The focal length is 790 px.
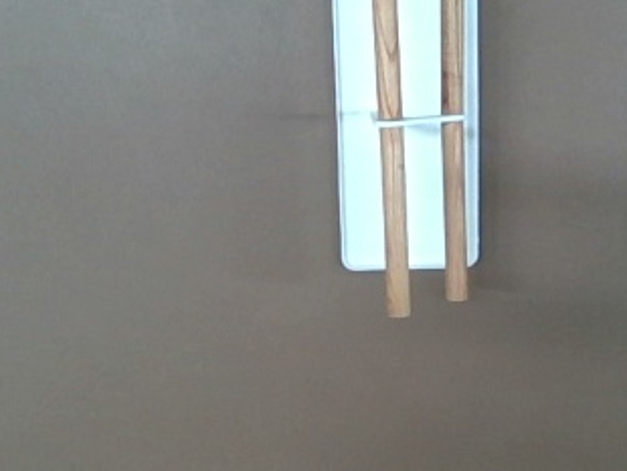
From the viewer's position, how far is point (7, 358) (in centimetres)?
65.6

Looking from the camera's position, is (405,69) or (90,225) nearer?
(405,69)

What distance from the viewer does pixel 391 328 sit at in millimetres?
628

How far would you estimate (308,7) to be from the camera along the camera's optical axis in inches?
22.98

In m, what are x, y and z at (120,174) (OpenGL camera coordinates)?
(-0.148, 0.047, -0.619)

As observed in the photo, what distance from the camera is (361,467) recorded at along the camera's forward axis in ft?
2.144

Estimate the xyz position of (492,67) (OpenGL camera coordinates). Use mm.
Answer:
(135, 127, -582)

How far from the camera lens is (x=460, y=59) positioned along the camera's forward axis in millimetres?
489

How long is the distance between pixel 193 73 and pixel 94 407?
0.931 ft

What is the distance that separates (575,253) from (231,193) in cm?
27.4

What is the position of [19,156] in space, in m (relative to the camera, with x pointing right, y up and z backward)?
(-0.224, 0.060, -0.622)

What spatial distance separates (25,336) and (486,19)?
1.445 feet

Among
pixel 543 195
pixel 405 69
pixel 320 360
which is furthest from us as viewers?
pixel 320 360

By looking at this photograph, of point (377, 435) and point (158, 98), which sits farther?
point (377, 435)

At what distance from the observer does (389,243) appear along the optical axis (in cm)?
50.5

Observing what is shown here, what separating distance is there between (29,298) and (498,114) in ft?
1.302

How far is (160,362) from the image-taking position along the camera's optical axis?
0.647m

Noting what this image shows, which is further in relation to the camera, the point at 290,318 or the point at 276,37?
the point at 290,318

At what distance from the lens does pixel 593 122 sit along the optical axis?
0.584 metres

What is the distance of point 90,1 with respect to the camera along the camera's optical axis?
0.595m

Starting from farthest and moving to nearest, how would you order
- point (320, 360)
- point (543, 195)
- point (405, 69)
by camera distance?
point (320, 360)
point (543, 195)
point (405, 69)

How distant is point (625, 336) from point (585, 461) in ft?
0.372

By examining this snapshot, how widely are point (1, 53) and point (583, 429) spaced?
54.6 cm
